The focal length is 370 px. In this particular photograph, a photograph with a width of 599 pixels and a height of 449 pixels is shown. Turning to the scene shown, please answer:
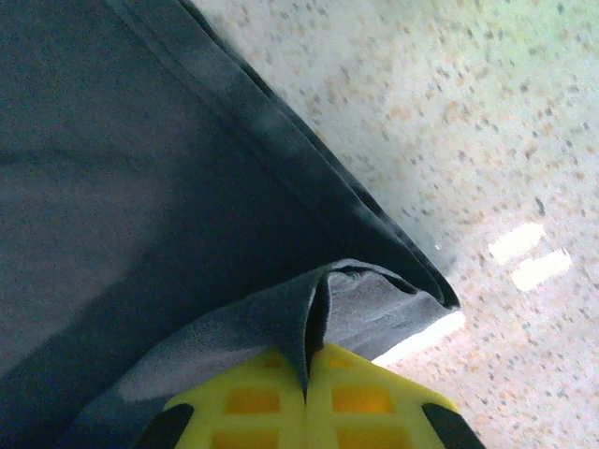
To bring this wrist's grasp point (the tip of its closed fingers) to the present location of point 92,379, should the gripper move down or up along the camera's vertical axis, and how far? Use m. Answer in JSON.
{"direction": "down", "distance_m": 0.057}

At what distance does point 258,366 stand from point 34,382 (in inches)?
8.76

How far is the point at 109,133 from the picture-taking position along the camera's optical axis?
0.166 meters

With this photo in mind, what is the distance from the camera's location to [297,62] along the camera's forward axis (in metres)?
0.147

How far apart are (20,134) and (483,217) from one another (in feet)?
0.709

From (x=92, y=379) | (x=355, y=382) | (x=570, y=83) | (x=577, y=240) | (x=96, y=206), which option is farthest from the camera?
(x=92, y=379)

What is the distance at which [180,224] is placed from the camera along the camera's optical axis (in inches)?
6.99

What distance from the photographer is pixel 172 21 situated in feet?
0.481

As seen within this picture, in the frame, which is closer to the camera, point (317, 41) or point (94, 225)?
point (317, 41)

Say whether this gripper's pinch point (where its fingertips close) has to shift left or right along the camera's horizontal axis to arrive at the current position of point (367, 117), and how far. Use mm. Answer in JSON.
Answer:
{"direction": "right", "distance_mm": 26}

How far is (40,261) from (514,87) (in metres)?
0.241

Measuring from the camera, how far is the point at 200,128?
16.0cm

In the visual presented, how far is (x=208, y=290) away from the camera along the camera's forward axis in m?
0.188

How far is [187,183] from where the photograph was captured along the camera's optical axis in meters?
0.170

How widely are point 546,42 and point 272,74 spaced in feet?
0.337

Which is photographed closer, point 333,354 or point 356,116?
point 333,354

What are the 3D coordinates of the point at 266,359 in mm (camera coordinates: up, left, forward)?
(-29, 8, 81)

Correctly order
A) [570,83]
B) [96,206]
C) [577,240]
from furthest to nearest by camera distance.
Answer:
[96,206], [577,240], [570,83]

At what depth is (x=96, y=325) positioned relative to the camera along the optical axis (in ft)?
0.680

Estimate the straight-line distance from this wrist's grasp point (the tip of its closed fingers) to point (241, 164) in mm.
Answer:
98

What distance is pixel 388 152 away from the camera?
15.4 centimetres

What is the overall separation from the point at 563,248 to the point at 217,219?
0.155m

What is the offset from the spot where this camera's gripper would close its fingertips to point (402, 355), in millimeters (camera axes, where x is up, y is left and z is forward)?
(-32, -52, 97)

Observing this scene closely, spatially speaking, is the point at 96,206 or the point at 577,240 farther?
the point at 96,206

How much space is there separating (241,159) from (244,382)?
0.110 m

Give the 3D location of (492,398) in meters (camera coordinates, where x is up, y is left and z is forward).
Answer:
(-0.090, -0.101, 0.191)

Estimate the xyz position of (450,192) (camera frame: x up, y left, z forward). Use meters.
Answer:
(0.015, -0.064, 0.157)
